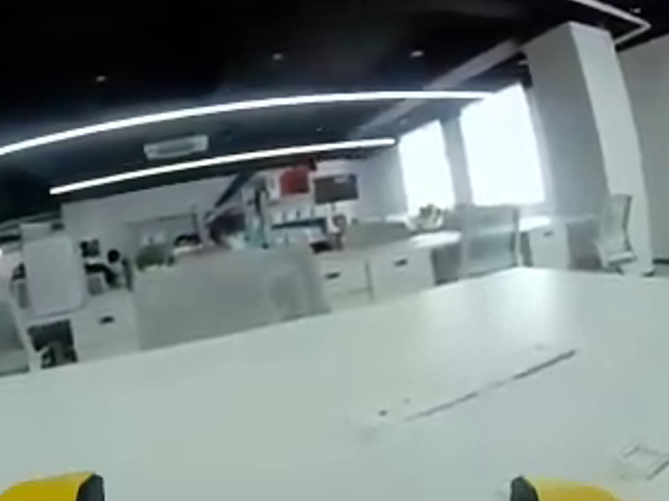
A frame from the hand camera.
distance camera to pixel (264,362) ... 2.4 feet
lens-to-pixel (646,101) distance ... 12.7 feet
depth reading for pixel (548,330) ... 2.1 feet
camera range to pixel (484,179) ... 16.9 feet
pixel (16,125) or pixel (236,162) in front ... Pixel (16,125)
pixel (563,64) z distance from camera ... 11.8 feet
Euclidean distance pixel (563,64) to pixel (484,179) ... 5.9 feet
